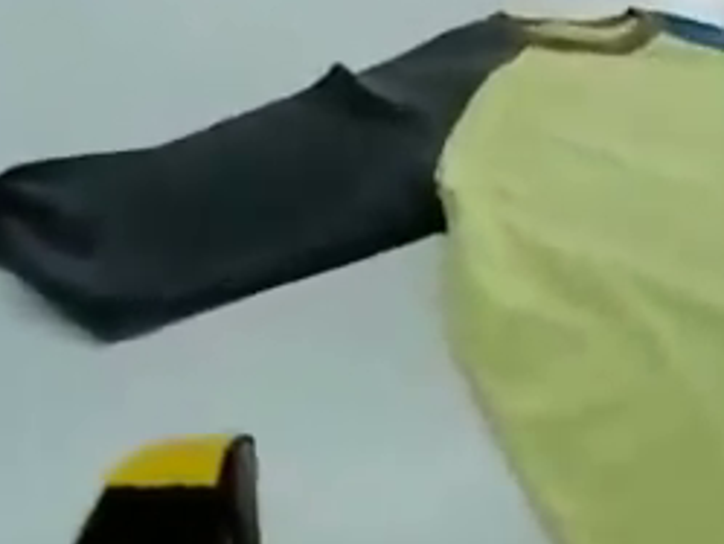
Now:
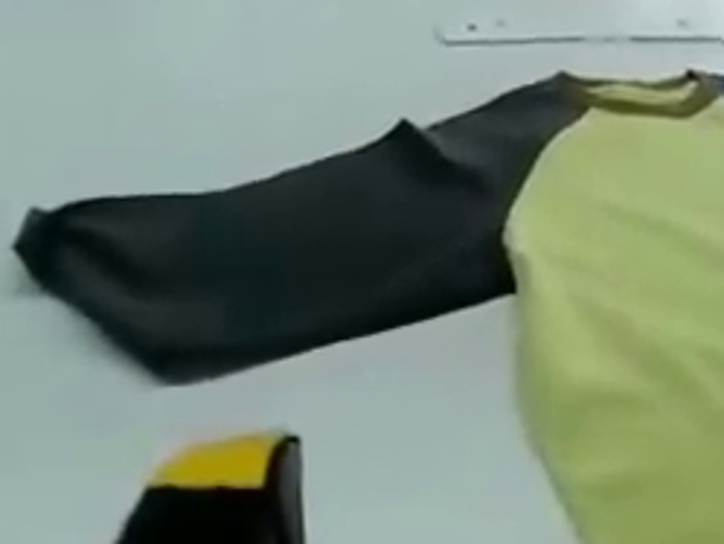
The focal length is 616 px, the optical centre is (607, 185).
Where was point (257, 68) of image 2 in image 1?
[195, 25]
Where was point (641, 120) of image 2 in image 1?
[579, 57]
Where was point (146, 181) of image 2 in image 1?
[86, 143]
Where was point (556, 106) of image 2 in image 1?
[493, 45]
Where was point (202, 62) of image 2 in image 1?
[141, 23]
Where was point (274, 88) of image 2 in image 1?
[212, 43]
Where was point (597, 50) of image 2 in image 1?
out of view
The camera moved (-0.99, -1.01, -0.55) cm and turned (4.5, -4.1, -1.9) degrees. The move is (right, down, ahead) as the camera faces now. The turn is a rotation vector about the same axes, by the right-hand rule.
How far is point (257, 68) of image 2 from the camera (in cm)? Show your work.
In image 1: (195, 25)
Lens distortion: too large to triangulate
Estimated depth ≈ 42.3 cm
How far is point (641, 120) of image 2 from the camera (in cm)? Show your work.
In image 1: (579, 57)
Lens distortion: small
With the camera's turn undone = (579, 57) rotated by (-4.5, 4.1, 1.9) degrees = (627, 107)
Parallax in x = 627 - 641 = -14 px
Pixels from centre = 627 - 607 = 20 px
Depth = (focal length · move right - pixels from centre · move ahead) / parallax = (616 · (-0.99) - 20 · (-0.55)) / (-14) = (-609.84 - (-11)) / (-14) = -598.84 / (-14) = 42.8 cm
